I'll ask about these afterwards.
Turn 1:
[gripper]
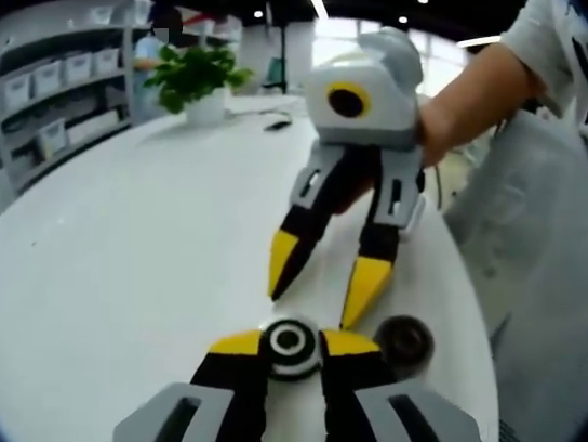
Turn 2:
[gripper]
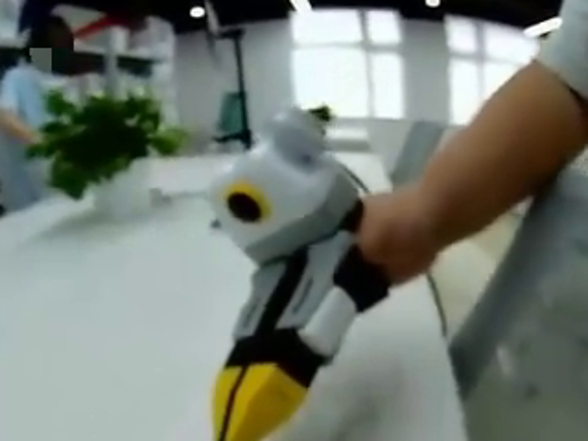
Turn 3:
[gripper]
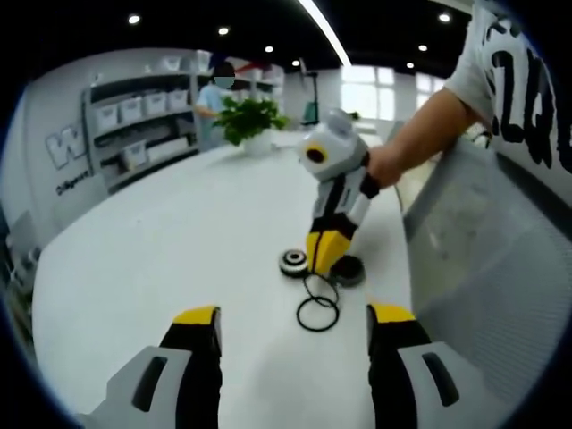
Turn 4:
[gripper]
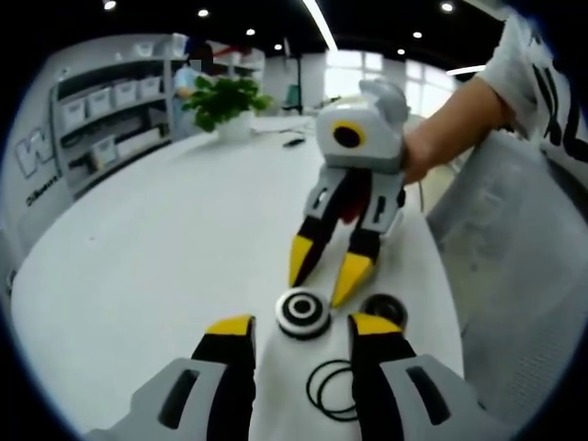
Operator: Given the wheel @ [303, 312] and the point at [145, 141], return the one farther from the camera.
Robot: point at [145, 141]
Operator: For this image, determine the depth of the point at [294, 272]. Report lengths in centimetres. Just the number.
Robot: 17.2
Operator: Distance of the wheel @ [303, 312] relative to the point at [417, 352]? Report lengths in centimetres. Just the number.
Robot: 10.4
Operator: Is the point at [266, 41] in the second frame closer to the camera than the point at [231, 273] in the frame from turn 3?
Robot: no
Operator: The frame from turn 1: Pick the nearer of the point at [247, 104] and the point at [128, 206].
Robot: point at [128, 206]
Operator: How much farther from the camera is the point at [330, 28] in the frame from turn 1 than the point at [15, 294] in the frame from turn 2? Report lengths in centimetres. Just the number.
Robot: 296.5
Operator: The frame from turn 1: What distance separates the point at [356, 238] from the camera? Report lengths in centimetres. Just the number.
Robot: 22.2
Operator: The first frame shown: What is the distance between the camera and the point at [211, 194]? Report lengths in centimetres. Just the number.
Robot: 29.3
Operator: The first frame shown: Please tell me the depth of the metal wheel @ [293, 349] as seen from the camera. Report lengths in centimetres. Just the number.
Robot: 11.2
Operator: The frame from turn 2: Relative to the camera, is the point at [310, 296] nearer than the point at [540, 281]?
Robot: yes
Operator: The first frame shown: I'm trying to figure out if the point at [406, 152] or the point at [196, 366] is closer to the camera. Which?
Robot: point at [196, 366]
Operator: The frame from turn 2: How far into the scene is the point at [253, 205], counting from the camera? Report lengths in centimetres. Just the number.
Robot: 22.7
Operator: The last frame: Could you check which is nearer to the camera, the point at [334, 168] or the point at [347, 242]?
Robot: point at [334, 168]
